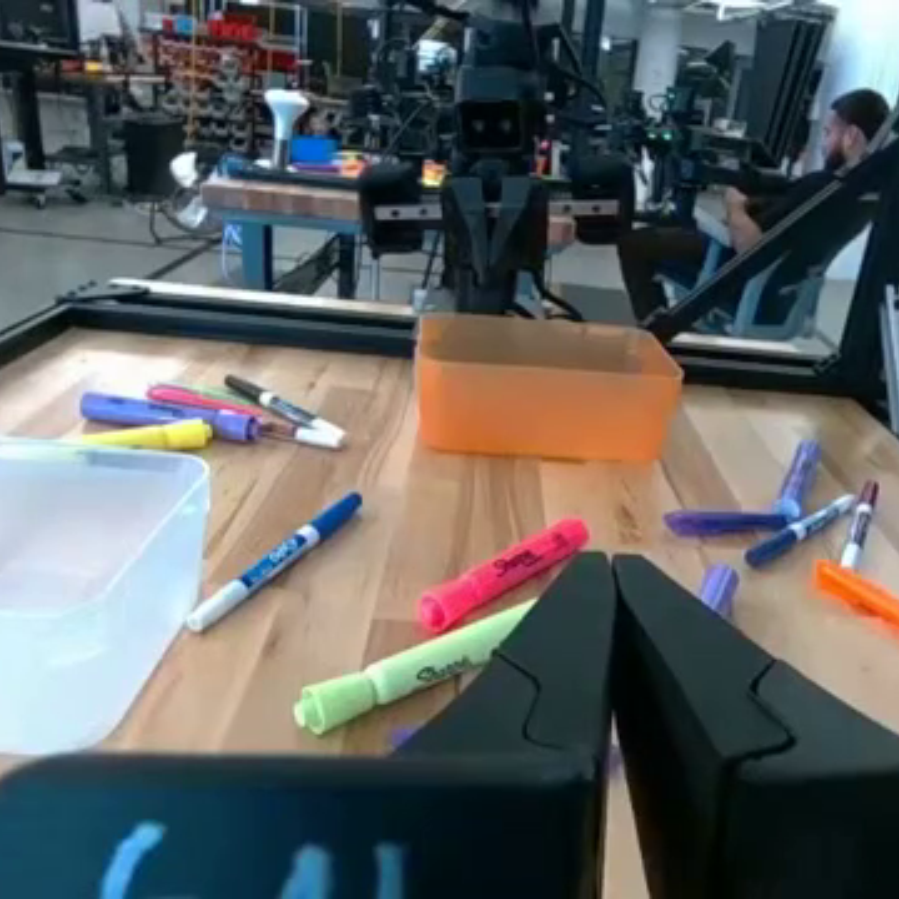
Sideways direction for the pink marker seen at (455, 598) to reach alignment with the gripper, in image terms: right.
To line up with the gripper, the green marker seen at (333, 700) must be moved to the right in this image.
